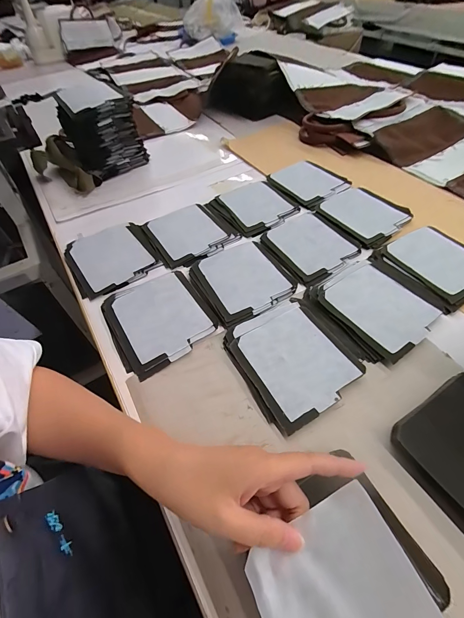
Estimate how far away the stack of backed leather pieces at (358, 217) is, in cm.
56.4
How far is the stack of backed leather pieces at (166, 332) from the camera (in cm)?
43.7
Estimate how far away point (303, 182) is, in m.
0.634
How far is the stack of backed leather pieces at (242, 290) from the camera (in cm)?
48.0
